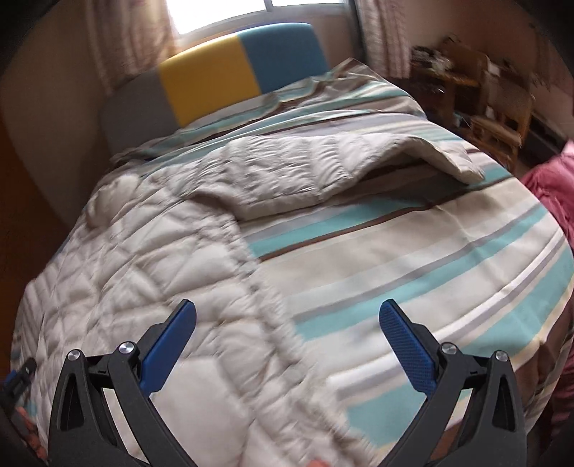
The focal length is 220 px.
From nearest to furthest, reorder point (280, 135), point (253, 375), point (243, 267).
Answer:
1. point (253, 375)
2. point (243, 267)
3. point (280, 135)

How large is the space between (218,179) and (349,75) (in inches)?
30.57

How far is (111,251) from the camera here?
0.243 meters

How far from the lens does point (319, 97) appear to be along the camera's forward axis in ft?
2.351

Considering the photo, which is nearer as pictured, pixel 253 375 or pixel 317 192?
pixel 253 375

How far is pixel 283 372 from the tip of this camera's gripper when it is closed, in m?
0.056

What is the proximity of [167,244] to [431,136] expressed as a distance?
0.444 metres

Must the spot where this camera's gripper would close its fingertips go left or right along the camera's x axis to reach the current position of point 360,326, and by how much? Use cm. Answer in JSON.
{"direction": "right", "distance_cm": 5.4}

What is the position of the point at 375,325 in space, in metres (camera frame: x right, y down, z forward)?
(0.067, 0.066, 0.153)

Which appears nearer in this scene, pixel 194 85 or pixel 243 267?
pixel 243 267

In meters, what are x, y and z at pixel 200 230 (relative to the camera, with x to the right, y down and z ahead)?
(-0.104, -0.010, 0.250)

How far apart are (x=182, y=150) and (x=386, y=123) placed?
69.3 centimetres

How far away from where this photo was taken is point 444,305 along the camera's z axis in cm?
14.3

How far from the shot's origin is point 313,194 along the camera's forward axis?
26.2 cm

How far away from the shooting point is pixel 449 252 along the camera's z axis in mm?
173

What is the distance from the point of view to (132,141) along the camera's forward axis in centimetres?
70.9

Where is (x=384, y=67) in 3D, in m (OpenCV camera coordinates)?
(0.563, -1.001, 0.909)

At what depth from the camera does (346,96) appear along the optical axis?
66.1 cm

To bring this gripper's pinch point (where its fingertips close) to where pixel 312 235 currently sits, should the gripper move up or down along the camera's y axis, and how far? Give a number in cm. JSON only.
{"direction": "up", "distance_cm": 4.0}

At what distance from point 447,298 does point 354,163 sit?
0.196 m

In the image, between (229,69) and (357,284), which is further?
(229,69)

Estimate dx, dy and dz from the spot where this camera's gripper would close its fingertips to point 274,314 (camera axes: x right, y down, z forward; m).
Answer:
(-0.012, 0.024, 0.043)

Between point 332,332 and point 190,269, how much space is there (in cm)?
14.5

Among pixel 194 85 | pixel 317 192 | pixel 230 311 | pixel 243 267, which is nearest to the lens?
pixel 230 311

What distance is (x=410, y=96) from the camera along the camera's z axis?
55.8cm

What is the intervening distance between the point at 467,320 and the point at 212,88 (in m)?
1.007

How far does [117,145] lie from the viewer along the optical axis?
2.269 ft
